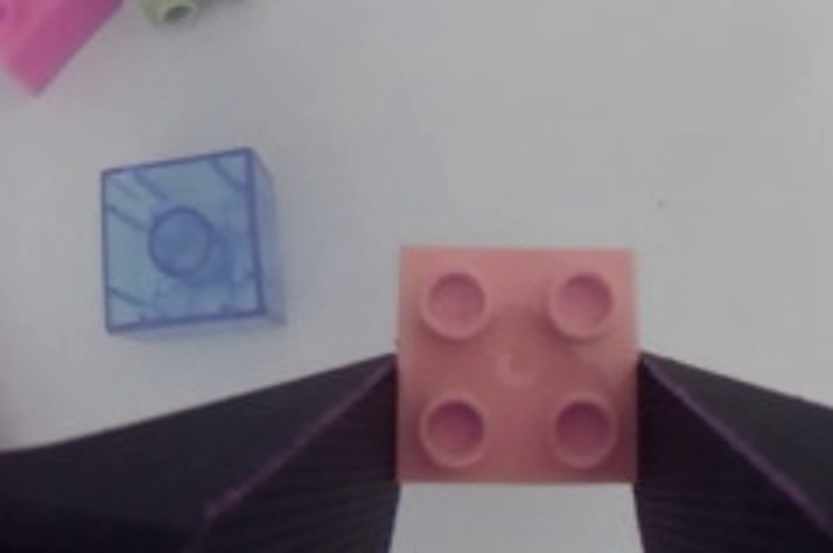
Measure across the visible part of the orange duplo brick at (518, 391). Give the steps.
True size ≈ 3.0 cm
Edge pixels: (518, 250), (518, 481)
Apparent size = 481 - 250 = 231 px
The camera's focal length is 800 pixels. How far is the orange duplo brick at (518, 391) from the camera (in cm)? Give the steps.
Depth = focal length × true size / apparent size = 800 × 3.0 / 231 = 10.4 cm
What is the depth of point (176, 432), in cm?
6.1
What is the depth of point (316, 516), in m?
0.065
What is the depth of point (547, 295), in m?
0.099
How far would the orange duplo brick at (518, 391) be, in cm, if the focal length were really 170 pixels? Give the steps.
Depth = focal length × true size / apparent size = 170 × 3.0 / 231 = 2.2 cm
